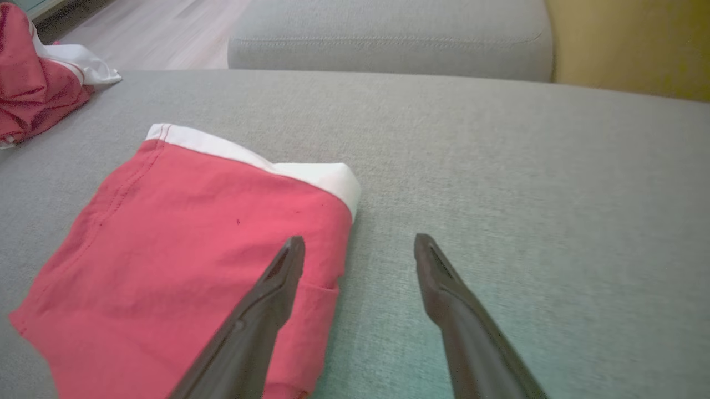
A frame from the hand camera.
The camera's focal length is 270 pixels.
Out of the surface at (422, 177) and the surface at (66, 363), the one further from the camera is the surface at (422, 177).
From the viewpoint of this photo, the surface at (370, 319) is 15.3 centimeters away.
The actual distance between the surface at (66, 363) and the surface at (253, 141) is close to 18.9 centimeters.
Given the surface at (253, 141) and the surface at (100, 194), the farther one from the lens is the surface at (253, 141).
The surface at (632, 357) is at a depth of 13.1 centimeters.
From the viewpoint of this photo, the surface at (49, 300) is 13.1 centimeters away.
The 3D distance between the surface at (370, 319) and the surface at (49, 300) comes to 16.7 centimeters.
